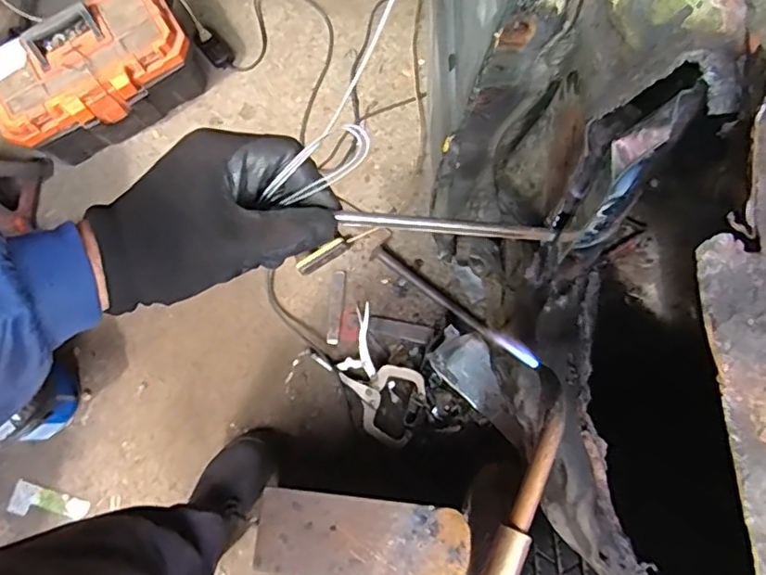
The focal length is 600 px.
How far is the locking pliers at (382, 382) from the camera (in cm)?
116.1
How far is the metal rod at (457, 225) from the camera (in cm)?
38.7
